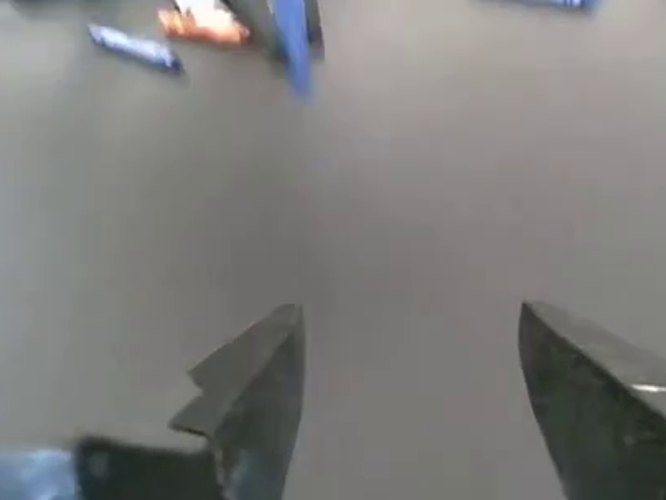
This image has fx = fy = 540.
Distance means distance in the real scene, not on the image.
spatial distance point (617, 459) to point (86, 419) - 0.20 metres
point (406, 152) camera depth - 0.29 metres
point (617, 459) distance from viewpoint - 0.07 metres
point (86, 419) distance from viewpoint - 0.21 metres
